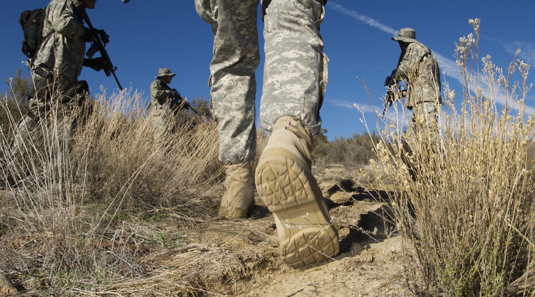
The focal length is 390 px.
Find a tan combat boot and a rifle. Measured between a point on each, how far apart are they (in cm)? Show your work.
Tan combat boot: pixel (295, 195), depth ≈ 85.0 cm
Rifle: pixel (99, 46), depth ≈ 295.3 cm
Difference in the image plane ≈ 160.6 cm
Depth difference = 295.3 - 85.0 = 210.3 cm
Straight-line distance = sqrt(difference in the image plane^2 + depth difference^2) = sqrt(160.6^2 + 210.3^2) = 264.6 cm
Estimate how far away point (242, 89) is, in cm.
128.9
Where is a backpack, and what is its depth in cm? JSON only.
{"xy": [32, 32], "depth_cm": 255.1}
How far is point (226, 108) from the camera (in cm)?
129.1
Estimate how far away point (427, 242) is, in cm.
74.8
